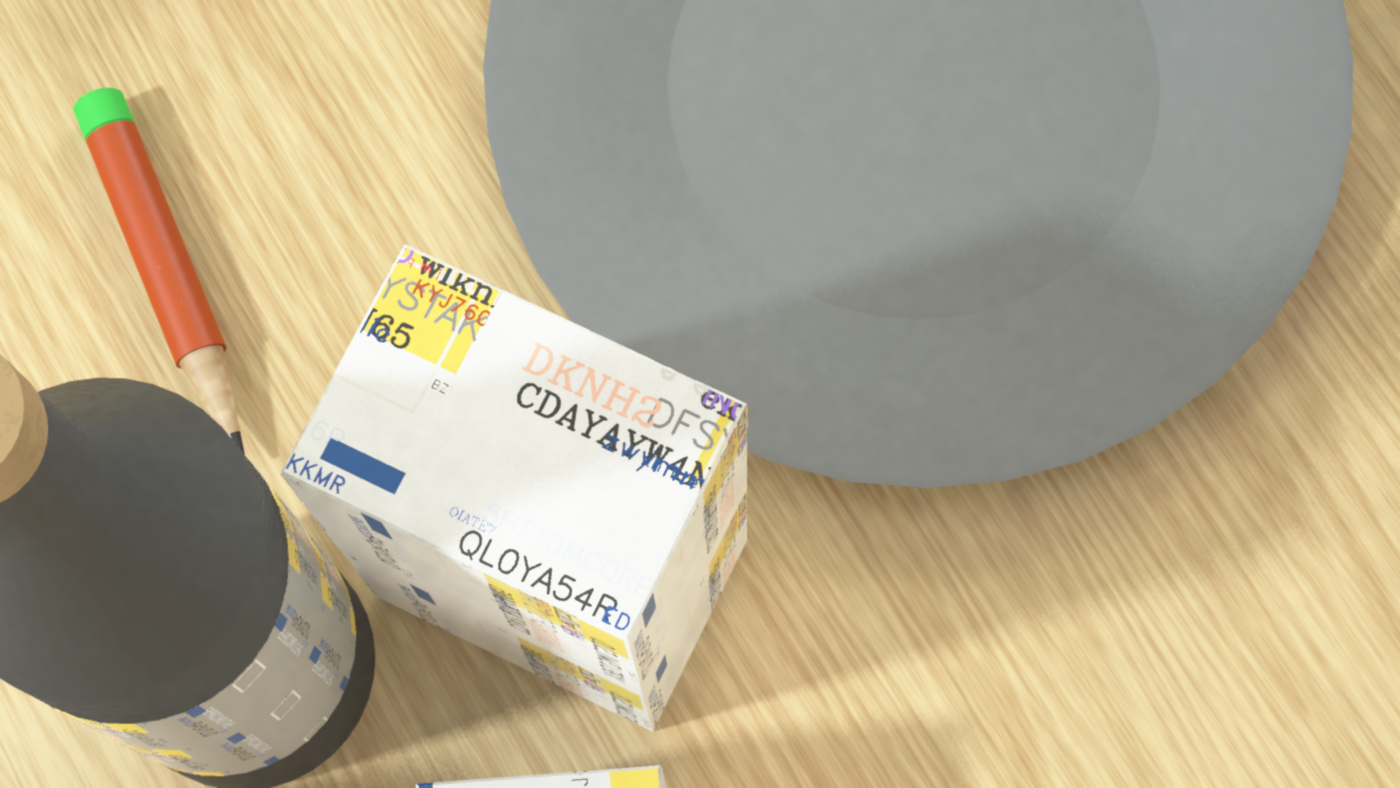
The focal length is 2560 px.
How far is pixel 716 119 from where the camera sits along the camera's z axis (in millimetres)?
802

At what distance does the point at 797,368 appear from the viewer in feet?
2.535

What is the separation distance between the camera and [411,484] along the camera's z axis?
0.609 meters

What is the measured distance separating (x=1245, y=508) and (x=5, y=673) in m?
0.378

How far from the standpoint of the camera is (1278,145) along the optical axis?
0.784m

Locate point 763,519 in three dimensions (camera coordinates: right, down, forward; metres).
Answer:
(0.019, 0.038, 0.773)

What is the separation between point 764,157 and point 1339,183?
176 millimetres

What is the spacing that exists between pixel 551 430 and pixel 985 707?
0.207 metres

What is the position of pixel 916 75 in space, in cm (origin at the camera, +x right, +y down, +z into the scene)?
(6.8, -10.0, 80.4)

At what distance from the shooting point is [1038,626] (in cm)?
76.3

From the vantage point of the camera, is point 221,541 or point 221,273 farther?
point 221,273

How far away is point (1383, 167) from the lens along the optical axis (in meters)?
0.798

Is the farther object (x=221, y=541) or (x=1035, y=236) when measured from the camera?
(x=1035, y=236)

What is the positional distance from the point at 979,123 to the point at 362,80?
195 millimetres

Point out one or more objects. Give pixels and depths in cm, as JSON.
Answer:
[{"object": "marker", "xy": [158, 250], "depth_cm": 78.1}]

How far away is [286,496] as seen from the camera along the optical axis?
777 millimetres

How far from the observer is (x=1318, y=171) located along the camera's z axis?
778 mm
